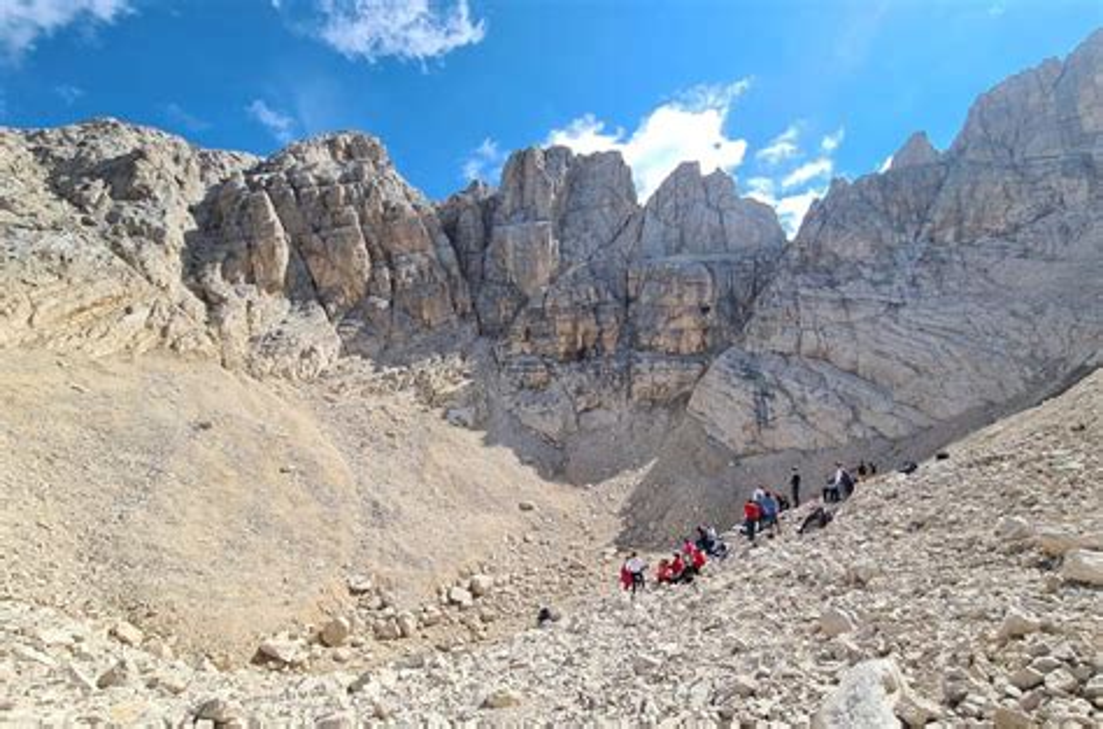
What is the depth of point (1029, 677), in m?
6.406
